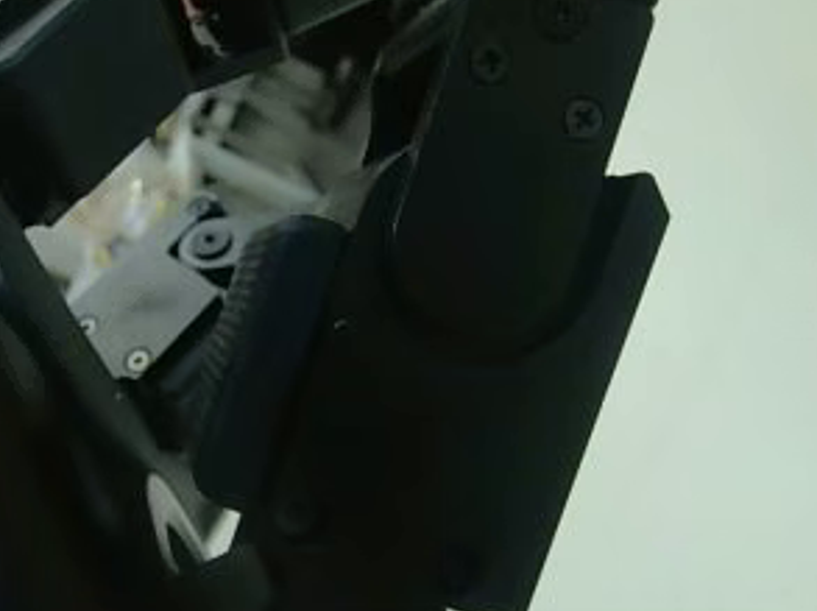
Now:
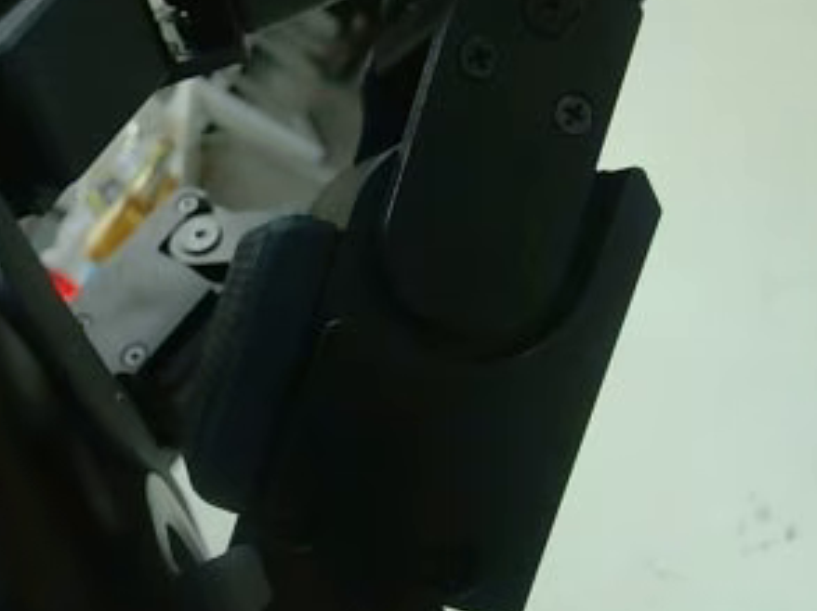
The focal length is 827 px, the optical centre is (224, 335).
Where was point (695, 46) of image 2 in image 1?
[775, 7]
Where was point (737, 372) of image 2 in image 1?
out of view
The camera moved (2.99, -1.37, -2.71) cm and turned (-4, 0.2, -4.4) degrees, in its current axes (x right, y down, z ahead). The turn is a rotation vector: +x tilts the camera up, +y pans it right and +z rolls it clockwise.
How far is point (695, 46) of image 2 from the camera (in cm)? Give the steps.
Match in image 1: (775, 7)
Lens distortion: small
Corrected for the turn = (775, 7) rotated by (4, -0.2, 4.4) degrees = (813, -16)
Disparity in x = 813 − 695 = 118 px
Pixels from centre = 813 − 224 = 589 px
Depth = (focal length × move right − pixels from centre × move ahead) ÷ disparity = (827 × 2.99 − 589 × (-2.71)) ÷ 118 = (2472.73 − (-1596.19)) ÷ 118 = 4068.92 ÷ 118 = 34.5 cm
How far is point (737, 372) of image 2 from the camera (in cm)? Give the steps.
Match in image 1: out of view, so can't triangulate
Depth by eye ≈ 24.9 cm
